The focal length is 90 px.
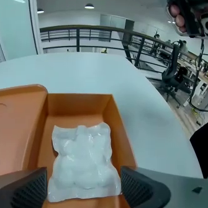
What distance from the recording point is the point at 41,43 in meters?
1.41

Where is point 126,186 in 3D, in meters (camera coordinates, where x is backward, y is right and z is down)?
(-0.065, 0.024, 0.072)

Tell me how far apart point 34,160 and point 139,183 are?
124 mm

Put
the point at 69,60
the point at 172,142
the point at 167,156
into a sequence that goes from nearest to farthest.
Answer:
the point at 167,156 → the point at 172,142 → the point at 69,60

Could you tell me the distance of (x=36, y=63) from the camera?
1.332 feet

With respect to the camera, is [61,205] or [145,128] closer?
[61,205]

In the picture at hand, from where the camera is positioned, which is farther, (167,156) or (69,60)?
(69,60)

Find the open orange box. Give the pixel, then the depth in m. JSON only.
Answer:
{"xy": [117, 125], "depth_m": 0.144}

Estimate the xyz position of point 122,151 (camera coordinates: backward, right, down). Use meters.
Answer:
(-0.120, 0.028, 0.064)

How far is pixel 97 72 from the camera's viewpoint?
14.69 inches

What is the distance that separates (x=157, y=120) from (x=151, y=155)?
99 mm

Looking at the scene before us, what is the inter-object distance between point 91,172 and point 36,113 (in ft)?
0.36

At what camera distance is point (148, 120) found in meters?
0.22

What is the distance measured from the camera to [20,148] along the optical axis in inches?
2.74

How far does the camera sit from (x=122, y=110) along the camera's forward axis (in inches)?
8.93

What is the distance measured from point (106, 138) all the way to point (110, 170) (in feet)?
0.16

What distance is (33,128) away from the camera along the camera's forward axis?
9.3 cm

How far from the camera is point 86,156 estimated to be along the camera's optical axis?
11.0 cm

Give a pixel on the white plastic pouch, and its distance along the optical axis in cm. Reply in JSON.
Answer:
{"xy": [80, 163], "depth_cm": 10.1}
